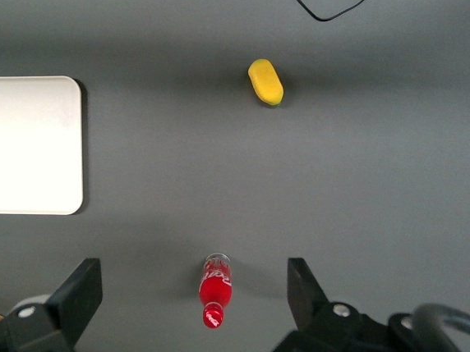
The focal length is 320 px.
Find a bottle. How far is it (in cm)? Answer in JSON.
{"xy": [215, 290], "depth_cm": 47.2}
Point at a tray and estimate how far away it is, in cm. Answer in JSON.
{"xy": [11, 145], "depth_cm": 61.9}
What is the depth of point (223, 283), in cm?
48.8
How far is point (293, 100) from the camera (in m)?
0.59
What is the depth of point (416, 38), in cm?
57.3
